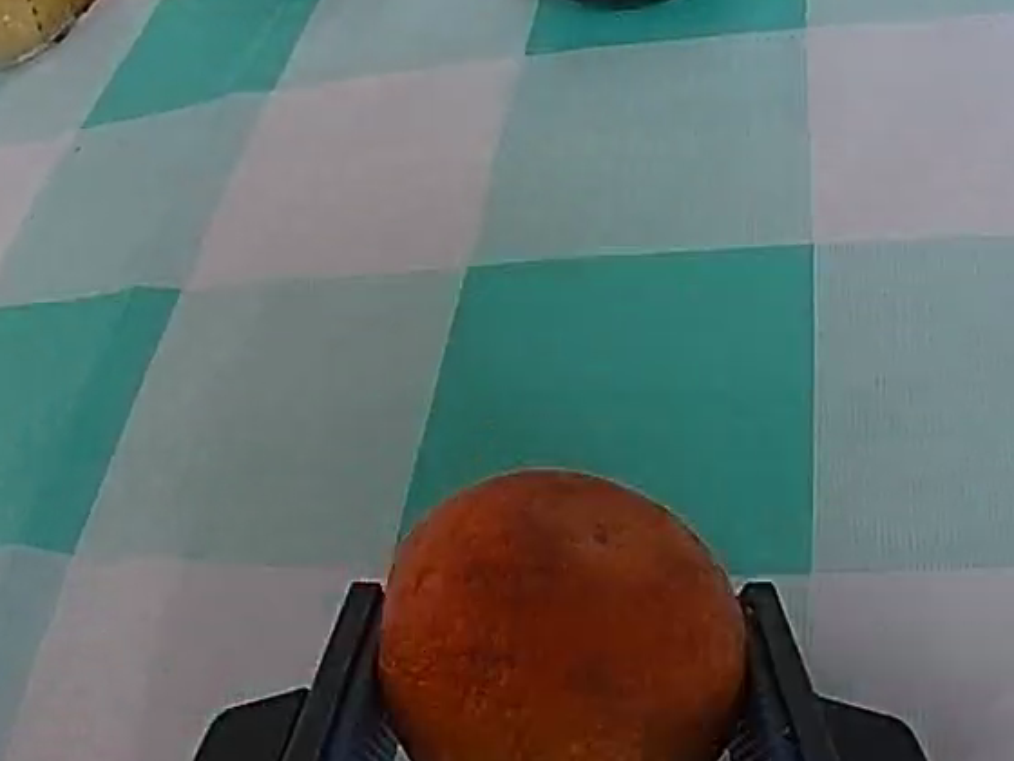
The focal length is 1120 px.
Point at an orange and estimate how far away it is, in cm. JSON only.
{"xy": [564, 647], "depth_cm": 9.7}
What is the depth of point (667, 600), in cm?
10.2
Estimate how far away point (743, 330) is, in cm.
16.3
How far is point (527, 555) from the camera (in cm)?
10.3
